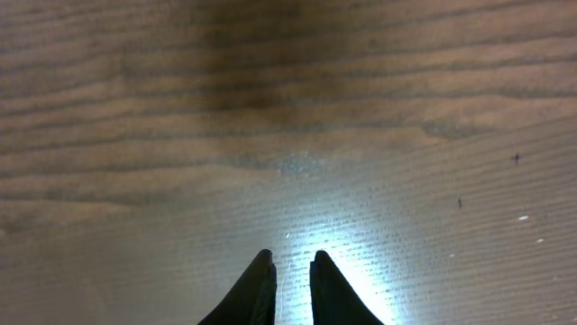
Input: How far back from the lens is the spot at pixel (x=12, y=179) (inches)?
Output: 6.3
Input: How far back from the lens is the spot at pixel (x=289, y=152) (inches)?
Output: 6.2
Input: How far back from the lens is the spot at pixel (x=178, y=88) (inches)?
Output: 6.0
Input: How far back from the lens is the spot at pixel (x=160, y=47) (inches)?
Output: 5.8
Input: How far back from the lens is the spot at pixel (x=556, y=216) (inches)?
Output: 6.4
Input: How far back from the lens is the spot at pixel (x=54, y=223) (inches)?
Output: 6.5
